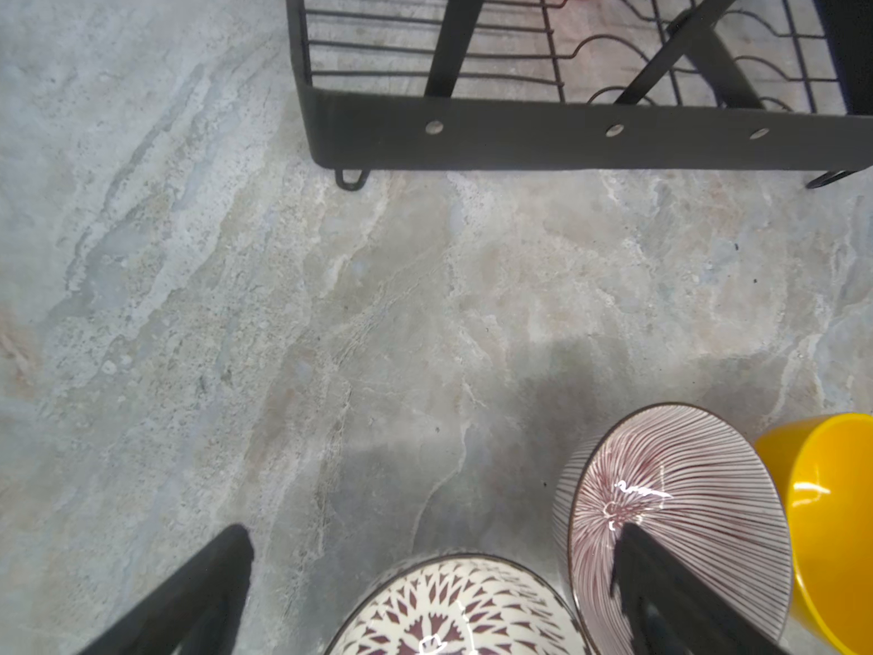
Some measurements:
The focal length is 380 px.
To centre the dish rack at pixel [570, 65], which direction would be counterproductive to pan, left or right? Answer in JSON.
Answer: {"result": "left"}
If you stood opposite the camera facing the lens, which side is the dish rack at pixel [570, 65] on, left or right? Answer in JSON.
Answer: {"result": "left"}
